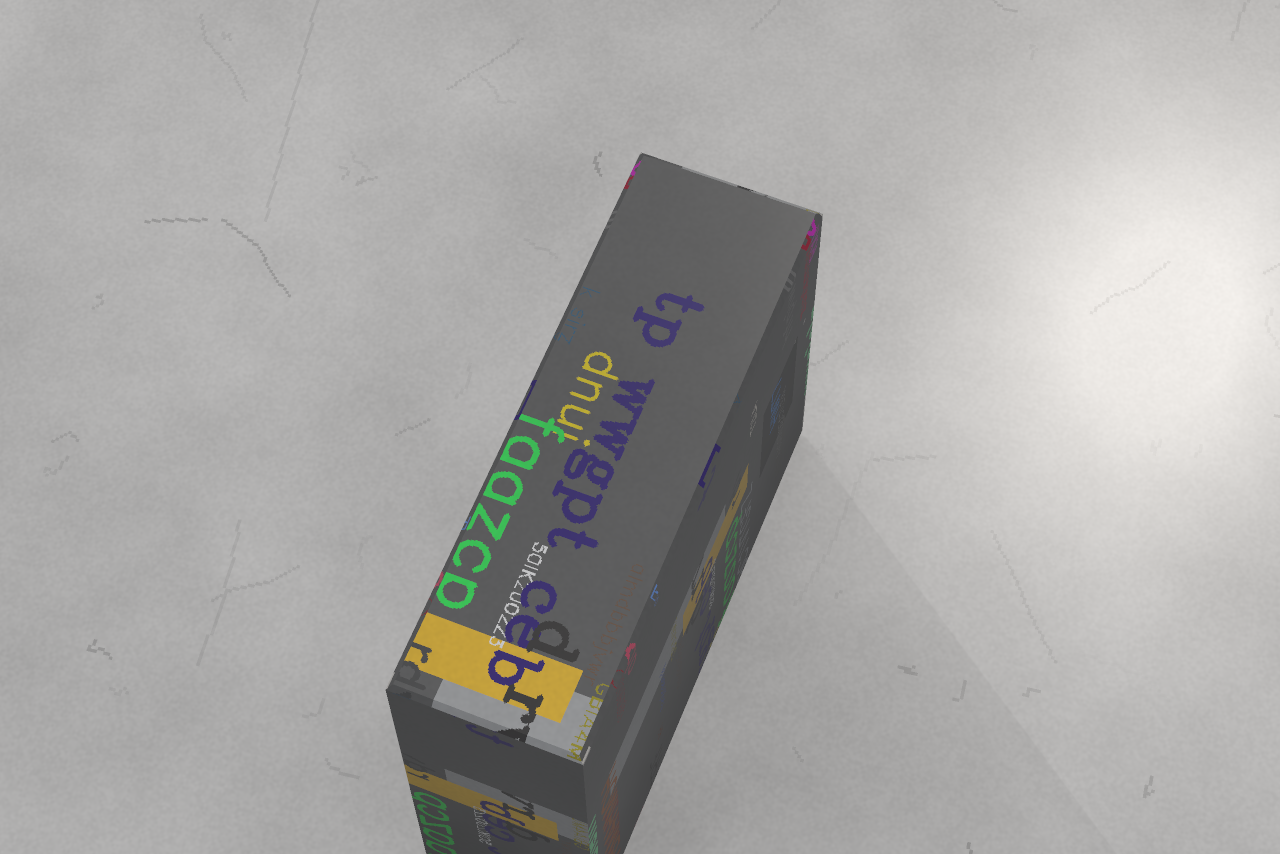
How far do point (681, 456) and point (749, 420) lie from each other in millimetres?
21

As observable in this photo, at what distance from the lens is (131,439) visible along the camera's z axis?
0.45 metres

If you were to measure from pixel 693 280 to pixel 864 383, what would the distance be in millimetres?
78

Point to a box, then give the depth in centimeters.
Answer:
[612, 524], 37.0 centimeters

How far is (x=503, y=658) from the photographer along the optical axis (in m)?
0.36

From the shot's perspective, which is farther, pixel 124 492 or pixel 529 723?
pixel 124 492

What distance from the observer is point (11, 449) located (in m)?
0.45

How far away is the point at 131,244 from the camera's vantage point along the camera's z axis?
0.47m

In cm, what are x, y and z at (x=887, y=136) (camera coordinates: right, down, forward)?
(4.3, -5.0, 47.9)

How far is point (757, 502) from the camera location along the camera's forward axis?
0.43 metres

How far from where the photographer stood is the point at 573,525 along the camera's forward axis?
0.37 meters

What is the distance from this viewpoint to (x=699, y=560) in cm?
39.3

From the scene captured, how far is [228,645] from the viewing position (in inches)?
17.23

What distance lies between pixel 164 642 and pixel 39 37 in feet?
0.39

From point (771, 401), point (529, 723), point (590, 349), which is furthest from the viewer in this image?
point (771, 401)

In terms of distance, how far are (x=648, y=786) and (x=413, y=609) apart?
4.9cm

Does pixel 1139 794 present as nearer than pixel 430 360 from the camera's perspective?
Yes

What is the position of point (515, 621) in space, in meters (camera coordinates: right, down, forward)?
(-0.016, 0.025, 0.364)
